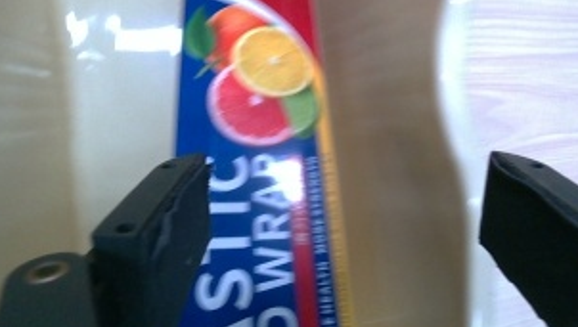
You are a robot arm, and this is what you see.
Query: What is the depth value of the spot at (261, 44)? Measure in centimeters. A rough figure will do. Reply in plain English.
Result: Along the camera's viewing axis, the spot at (261, 44) is 16 cm out.
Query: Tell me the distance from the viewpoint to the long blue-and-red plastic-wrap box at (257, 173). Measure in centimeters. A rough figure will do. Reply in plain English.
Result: The long blue-and-red plastic-wrap box at (257, 173) lies at roughly 14 cm from the camera.
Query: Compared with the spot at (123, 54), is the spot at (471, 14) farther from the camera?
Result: yes
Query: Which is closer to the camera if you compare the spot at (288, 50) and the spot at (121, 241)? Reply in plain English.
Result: Comparing the spot at (288, 50) and the spot at (121, 241), the smaller distance from the camera belongs to the spot at (121, 241).
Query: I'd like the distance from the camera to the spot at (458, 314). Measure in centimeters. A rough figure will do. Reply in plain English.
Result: The scene depth at the spot at (458, 314) is 31 cm.
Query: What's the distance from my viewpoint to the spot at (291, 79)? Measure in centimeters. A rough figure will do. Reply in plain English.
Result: The spot at (291, 79) is at a depth of 15 cm.
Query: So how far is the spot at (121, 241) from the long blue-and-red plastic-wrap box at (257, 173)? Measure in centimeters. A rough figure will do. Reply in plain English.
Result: The segment joining the spot at (121, 241) and the long blue-and-red plastic-wrap box at (257, 173) has a length of 8 cm.
